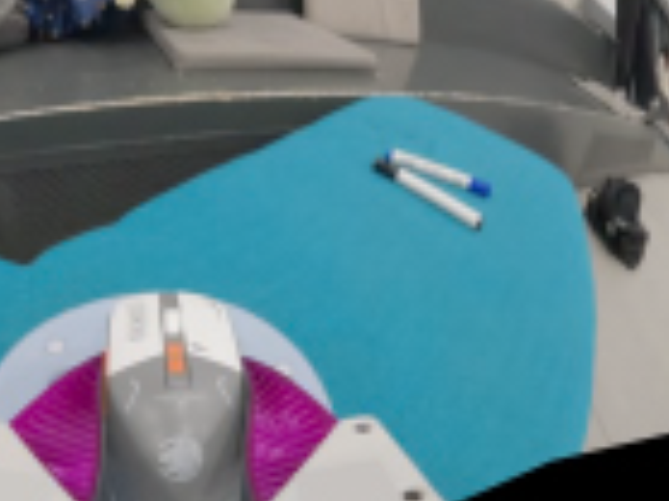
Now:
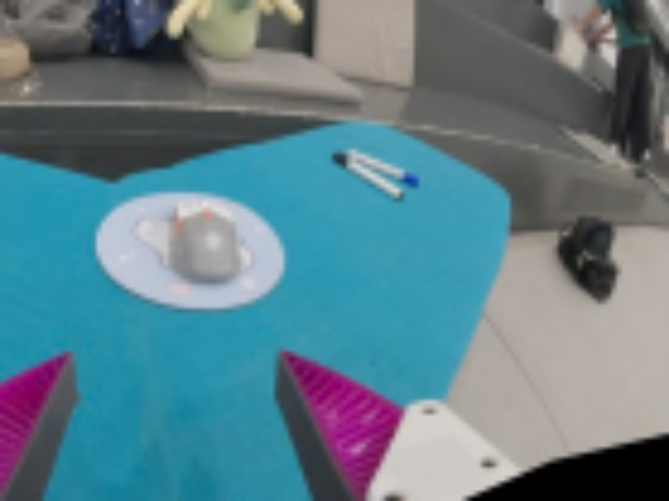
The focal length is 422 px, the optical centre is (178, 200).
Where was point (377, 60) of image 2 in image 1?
[379, 14]
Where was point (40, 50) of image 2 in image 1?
out of view
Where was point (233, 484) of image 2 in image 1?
out of view
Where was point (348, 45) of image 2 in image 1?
out of view
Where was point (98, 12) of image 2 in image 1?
out of view
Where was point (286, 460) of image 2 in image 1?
out of view
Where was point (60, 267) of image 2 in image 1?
out of view
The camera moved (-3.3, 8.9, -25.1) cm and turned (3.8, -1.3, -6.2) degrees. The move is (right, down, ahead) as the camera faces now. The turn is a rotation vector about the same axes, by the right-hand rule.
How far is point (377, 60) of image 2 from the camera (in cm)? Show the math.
Match in image 1: (379, 14)
Lens distortion: too large to triangulate
Estimated depth ≈ 139.3 cm
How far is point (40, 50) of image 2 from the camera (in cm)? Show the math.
Match in image 1: out of view, so can't triangulate
Estimated depth ≈ 109.3 cm
